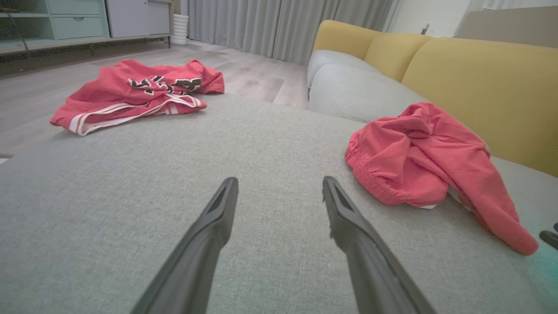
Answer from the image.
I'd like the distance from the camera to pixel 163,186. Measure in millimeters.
211
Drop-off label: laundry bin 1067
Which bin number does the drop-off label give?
Bin 1067
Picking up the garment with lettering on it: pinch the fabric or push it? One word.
Pinch
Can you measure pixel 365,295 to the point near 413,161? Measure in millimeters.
227
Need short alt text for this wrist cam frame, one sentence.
Open gripper fingers over a grey surface with two red garments, beside a yellow and grey sofa.
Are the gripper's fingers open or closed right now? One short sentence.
The gripper's fingers are open, with a gap between them.
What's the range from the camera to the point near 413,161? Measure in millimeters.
244
